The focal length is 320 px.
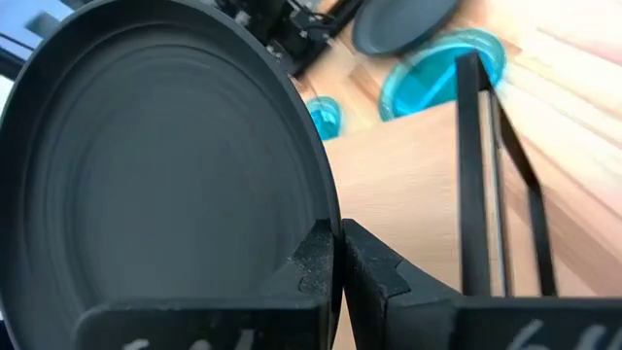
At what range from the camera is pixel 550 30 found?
335 mm

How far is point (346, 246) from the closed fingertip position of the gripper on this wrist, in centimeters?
1.7

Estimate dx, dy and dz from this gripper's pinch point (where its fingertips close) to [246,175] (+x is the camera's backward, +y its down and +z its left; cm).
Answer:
(-2.2, -1.9, 3.6)

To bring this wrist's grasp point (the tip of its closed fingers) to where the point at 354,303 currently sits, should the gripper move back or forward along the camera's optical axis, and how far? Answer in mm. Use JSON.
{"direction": "back", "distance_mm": 21}

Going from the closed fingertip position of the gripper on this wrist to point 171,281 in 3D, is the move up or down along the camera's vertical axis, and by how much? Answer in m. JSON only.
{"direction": "down", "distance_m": 0.029}

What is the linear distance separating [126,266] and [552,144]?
34.6 centimetres

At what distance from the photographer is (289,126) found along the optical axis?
0.384 feet

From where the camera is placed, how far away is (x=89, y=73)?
147 millimetres

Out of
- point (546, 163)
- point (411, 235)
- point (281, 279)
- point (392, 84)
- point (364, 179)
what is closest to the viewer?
point (281, 279)

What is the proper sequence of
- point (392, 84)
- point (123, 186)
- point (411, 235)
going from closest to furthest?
point (123, 186)
point (411, 235)
point (392, 84)

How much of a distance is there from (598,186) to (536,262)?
7.8 centimetres

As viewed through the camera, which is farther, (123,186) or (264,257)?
(123,186)

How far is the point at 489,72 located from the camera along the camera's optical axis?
361 millimetres

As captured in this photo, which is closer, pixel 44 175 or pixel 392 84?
pixel 44 175

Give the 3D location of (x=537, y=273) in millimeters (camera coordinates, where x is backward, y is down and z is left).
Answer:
(-246, 76, -181)

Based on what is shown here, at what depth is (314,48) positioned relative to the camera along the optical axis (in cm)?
63.6

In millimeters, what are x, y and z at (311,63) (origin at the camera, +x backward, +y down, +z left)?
(-652, -234, -6)

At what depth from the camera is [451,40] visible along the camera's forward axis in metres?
0.422

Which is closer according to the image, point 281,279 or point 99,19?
point 281,279

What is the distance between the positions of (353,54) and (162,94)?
1.594 feet

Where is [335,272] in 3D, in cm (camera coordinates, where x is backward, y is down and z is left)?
(-9.0, 2.7, -0.8)

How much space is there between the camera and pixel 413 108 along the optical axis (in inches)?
16.40

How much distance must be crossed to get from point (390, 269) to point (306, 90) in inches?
22.86

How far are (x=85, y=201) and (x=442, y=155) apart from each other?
7.67 inches

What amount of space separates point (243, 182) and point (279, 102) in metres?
0.037

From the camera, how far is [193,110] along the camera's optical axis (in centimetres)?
13.7

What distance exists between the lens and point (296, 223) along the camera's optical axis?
0.394 ft
